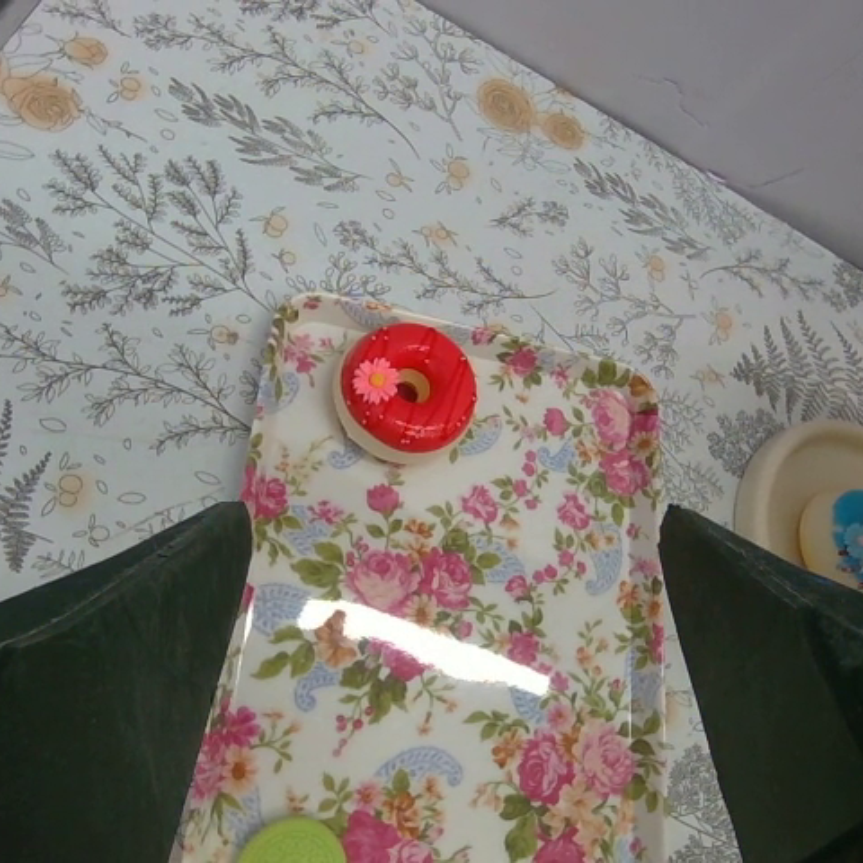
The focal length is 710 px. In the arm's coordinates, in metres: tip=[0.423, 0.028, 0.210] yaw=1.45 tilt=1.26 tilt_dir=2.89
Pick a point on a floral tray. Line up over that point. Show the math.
Floral tray: pixel (443, 684)
Spot straight below the gripper: (301, 615)
Error right in the picture ≈ 0.067 m
Error up in the picture ≈ -0.027 m
Picture right, in the arm's axes = (cos(yaw), sin(yaw)) = (cos(1.45), sin(1.45)) = (0.121, 0.993)
Picture up, in the arm's axes = (-sin(yaw), cos(yaw)) = (-0.993, 0.121)
Move = error right × picture right + error up × picture up = 0.067 × (0.121, 0.993) + (-0.027) × (-0.993, 0.121) = (0.035, 0.063) m
Goal = tip + move = (0.423, 0.028) + (0.035, 0.063) = (0.458, 0.091) m
Distance to move = √(0.035² + 0.063²) = 0.072 m
Lined up before the move (within 0.02 m)? 0.072 ≥ 0.02, so no
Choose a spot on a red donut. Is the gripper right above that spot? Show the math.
Red donut: pixel (407, 387)
Spot straight below the gripper: (301, 615)
Error right in the picture ≈ 0.035 m
Error up in the picture ≈ 0.103 m
Picture right, in the arm's axes = (cos(yaw), sin(yaw)) = (cos(1.45), sin(1.45)) = (0.121, 0.993)
Picture up, in the arm's axes = (-sin(yaw), cos(yaw)) = (-0.993, 0.121)
Move = error right × picture right + error up × picture up = 0.035 × (0.121, 0.993) + 0.103 × (-0.993, 0.121) = (-0.098, 0.047) m
Goal = tip + move = (0.423, 0.028) + (-0.098, 0.047) = (0.325, 0.075) m
Distance to move = √((-0.098)² + 0.047²) = 0.109 m
Lined up (within 0.02 m)? 0.109 ≥ 0.02, so no
